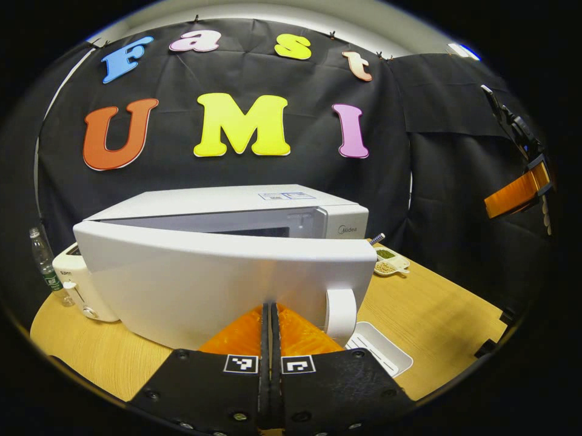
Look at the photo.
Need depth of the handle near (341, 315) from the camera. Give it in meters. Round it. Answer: 0.12m.
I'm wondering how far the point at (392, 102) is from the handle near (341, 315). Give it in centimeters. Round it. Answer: 112cm.
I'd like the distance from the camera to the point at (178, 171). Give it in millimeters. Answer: 525mm.
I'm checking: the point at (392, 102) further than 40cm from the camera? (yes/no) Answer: Yes.
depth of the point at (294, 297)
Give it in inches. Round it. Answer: 5in.
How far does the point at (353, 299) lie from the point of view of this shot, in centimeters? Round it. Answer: 13cm.
